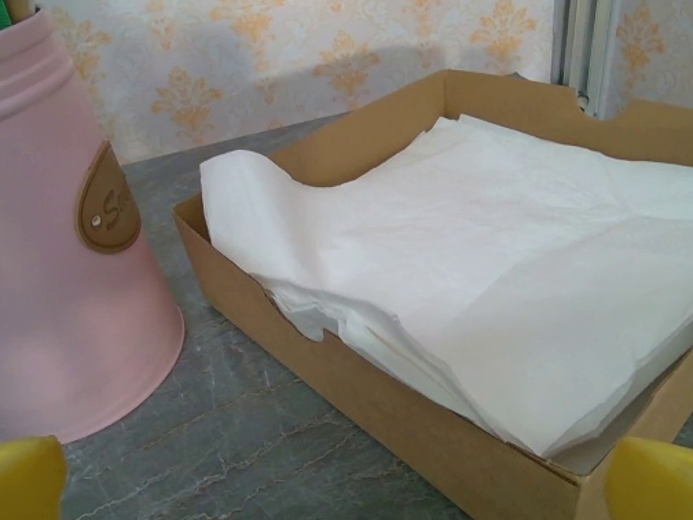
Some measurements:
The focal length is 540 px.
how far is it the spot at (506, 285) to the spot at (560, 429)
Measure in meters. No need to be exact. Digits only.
0.08
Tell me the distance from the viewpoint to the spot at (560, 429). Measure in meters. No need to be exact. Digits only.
0.15
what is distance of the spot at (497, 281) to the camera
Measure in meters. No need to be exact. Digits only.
0.23
